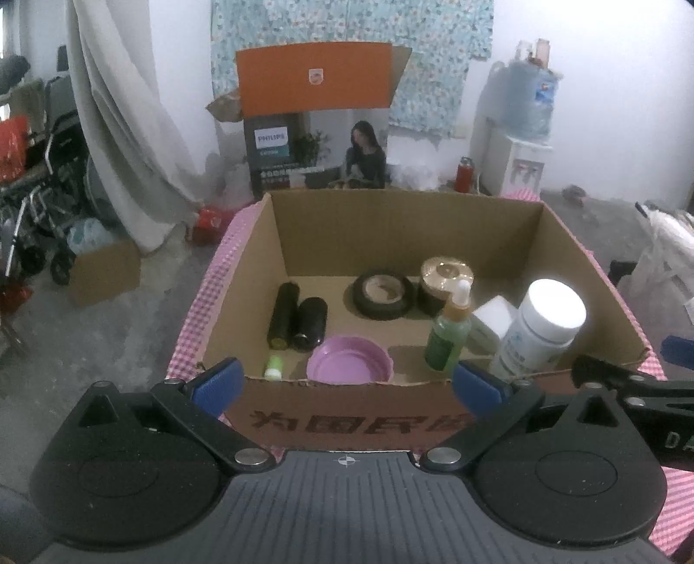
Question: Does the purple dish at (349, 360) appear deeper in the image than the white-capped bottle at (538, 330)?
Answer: yes

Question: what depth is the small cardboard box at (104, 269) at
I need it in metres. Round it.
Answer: 1.01 metres

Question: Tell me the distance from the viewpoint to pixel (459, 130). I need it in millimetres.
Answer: 1490 millimetres

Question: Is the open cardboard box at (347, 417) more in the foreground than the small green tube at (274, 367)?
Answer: yes

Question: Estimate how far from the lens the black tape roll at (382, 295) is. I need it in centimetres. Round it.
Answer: 35 centimetres

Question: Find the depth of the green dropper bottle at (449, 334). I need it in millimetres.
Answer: 252 millimetres

